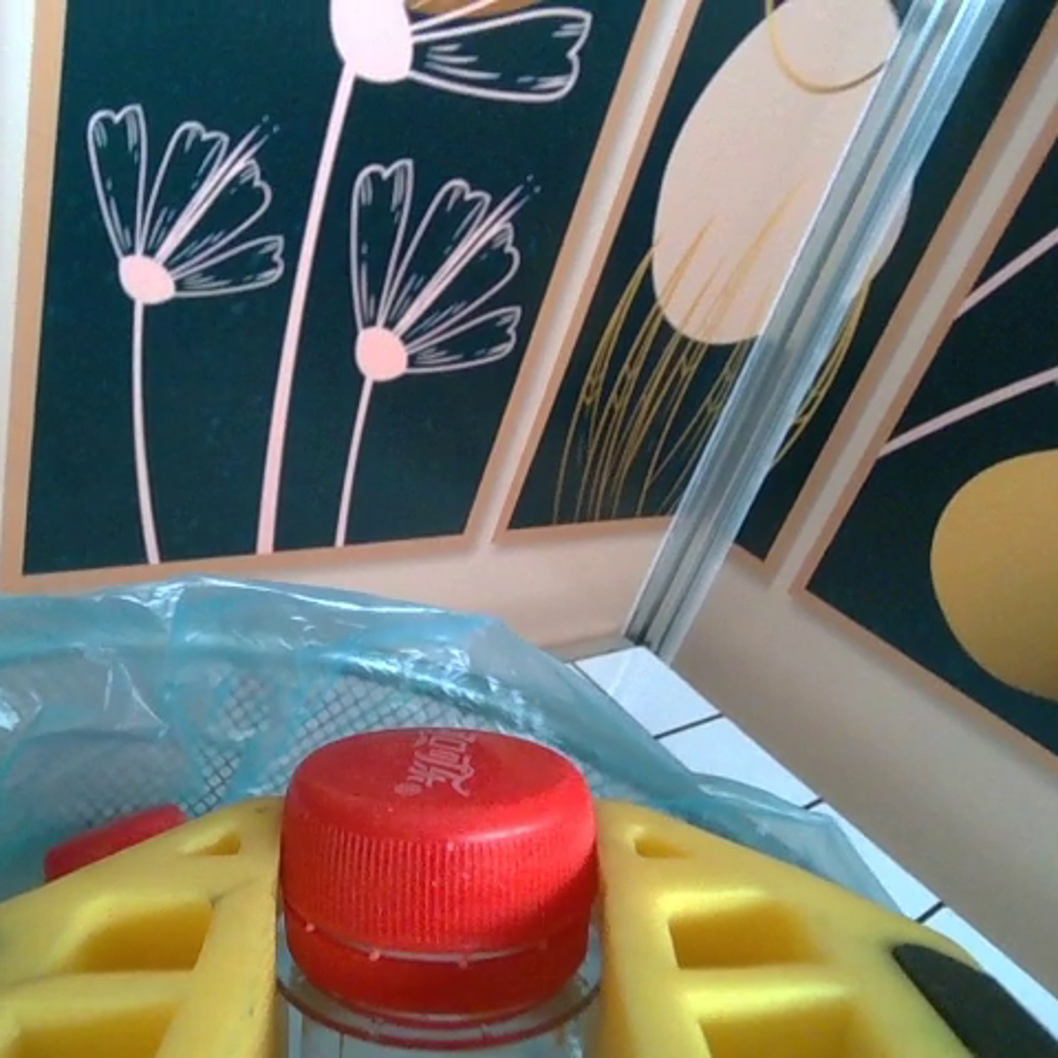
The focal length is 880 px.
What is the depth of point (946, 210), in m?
0.634
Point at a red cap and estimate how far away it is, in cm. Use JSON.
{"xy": [430, 838], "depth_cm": 7.3}
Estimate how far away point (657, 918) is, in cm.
6.8
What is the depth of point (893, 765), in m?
0.688
